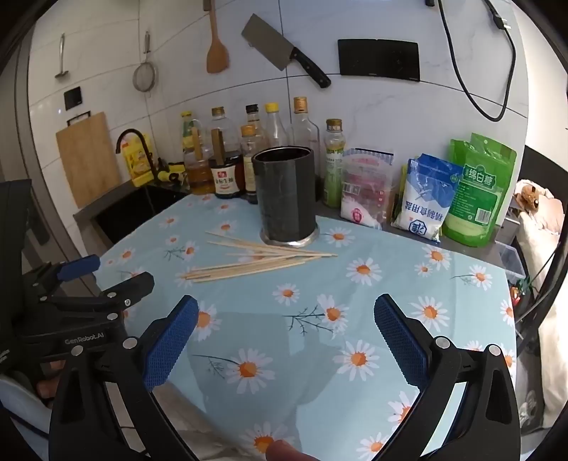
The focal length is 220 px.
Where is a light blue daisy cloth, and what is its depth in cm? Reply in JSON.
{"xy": [287, 356], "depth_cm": 23.9}
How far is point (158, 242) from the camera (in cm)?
46.0
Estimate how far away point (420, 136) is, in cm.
35.8
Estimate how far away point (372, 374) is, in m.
0.20
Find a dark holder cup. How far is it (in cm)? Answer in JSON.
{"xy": [284, 172], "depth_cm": 32.5}
